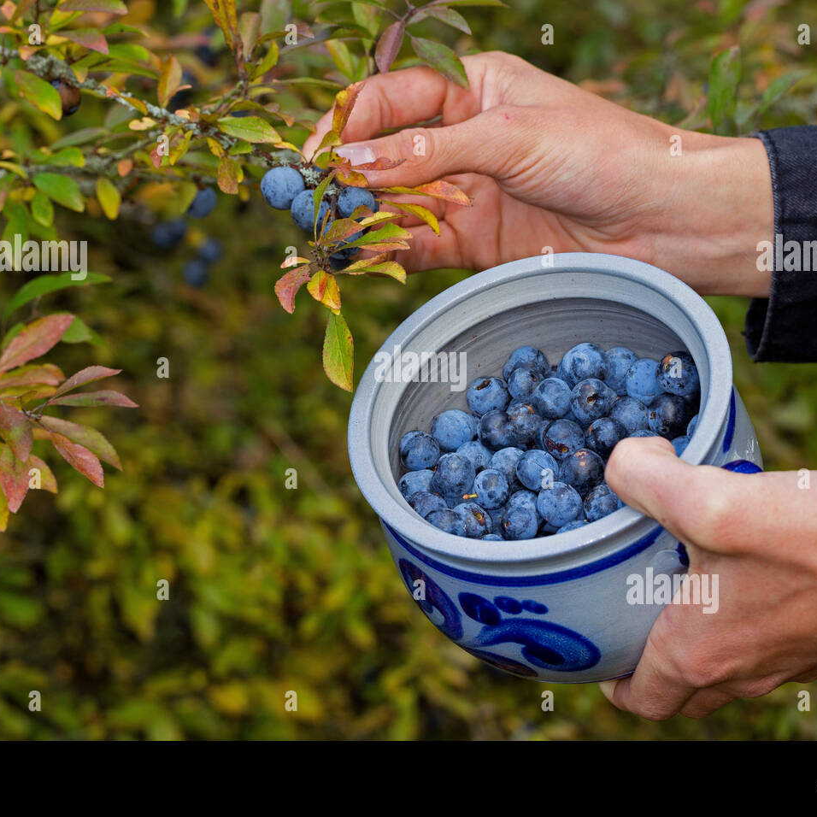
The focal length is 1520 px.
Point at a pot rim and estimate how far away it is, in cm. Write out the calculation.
Pixel: (590, 532)
Edges: (374, 509), (714, 316)
Size in pixels = sqrt((714 - 374)^2 + (509 - 316)^2) = 391 px
Physical size ≈ 11.4 cm
Depth = focal length * physical size / size in pixels = 1520 * 11.4 / 391 = 44.3 cm
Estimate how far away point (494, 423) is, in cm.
48.6
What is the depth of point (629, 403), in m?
0.479
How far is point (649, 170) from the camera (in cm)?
54.3
